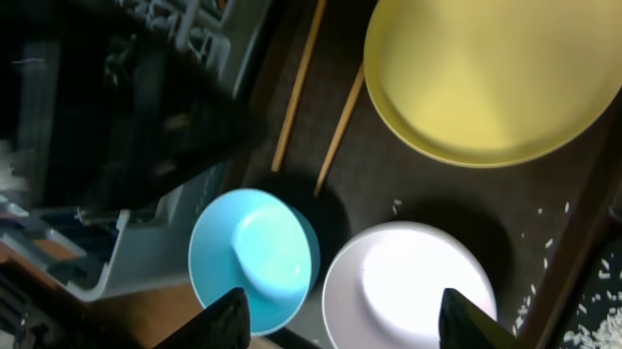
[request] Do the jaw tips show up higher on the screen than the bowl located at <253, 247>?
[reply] no
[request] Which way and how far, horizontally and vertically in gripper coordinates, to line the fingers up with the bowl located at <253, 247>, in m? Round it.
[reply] 0.08m to the left, then 0.12m down
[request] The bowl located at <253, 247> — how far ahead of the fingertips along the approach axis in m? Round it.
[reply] 0.21m
